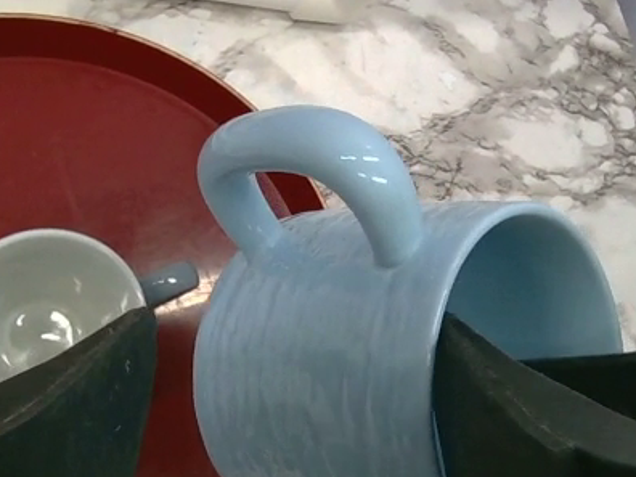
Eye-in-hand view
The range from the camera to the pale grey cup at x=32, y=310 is 9.5 inches.
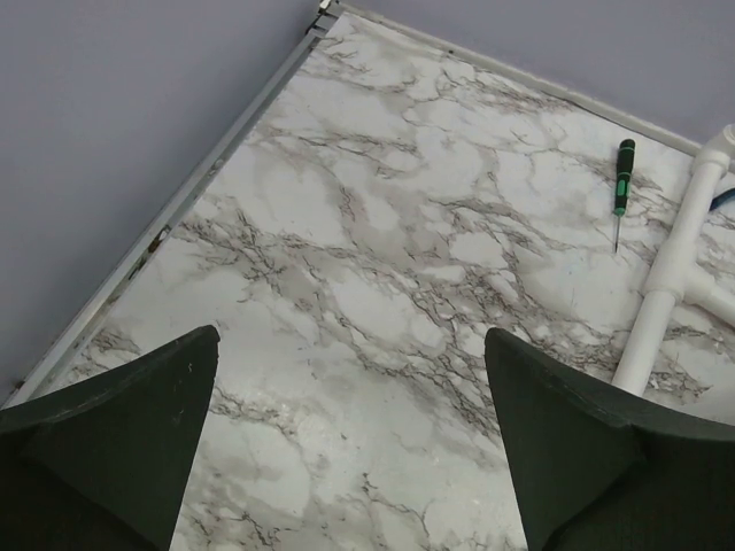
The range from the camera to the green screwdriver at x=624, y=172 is 19.7 inches.
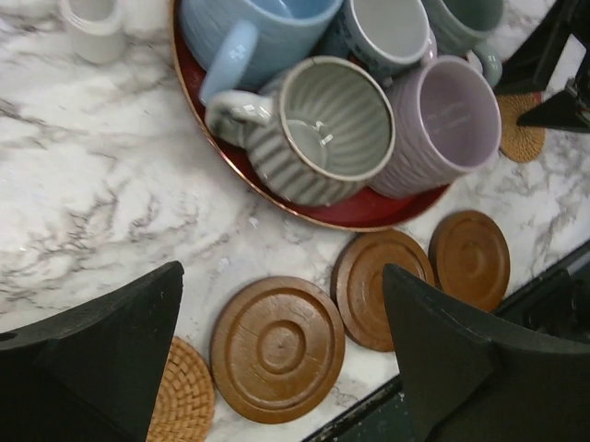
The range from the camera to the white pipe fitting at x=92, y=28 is 8.2 inches.
